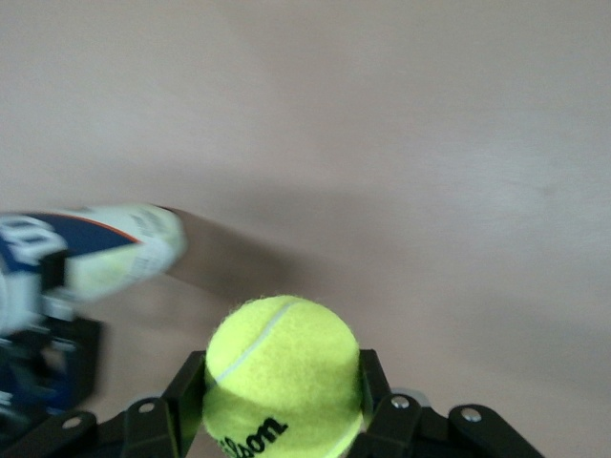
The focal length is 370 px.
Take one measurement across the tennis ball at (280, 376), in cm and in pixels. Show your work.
Actual span ≈ 5.6 cm
Opposite edges: (204, 376), (359, 376)
Span in the image = 359 − 204 = 155 px
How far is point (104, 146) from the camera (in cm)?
40.3
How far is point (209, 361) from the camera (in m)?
0.136
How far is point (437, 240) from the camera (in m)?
0.340
